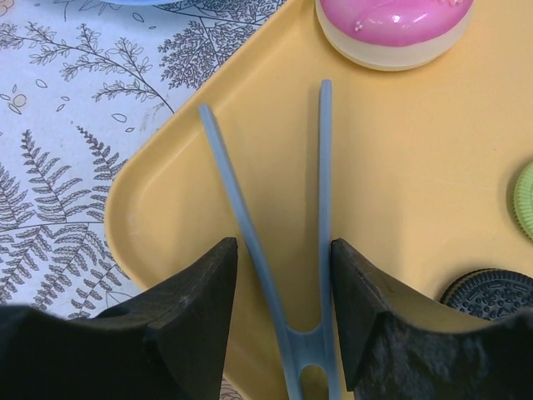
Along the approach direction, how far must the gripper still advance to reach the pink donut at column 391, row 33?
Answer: Still 62 millimeters.
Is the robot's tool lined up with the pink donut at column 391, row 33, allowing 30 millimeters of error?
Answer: no
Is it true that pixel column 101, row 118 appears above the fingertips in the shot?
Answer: Yes.
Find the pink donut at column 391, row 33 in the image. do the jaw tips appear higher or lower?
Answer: In the image, the jaw tips appear lower than the pink donut at column 391, row 33.
